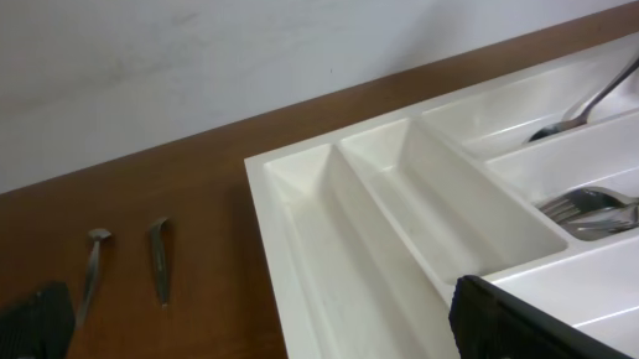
Q: What horizontal direction in the frame should the spoon at pixel (97, 235) be shifted so that it lines up with the gripper?
A: Right.
Q: In the photo, does the spoon at pixel (97, 235) lie right or left of the fork at pixel (590, 199)?
A: Left.
Q: Camera-relative depth: does the spoon at pixel (97, 235) move closer or farther to get to the fork at pixel (590, 199)?
A: Closer.
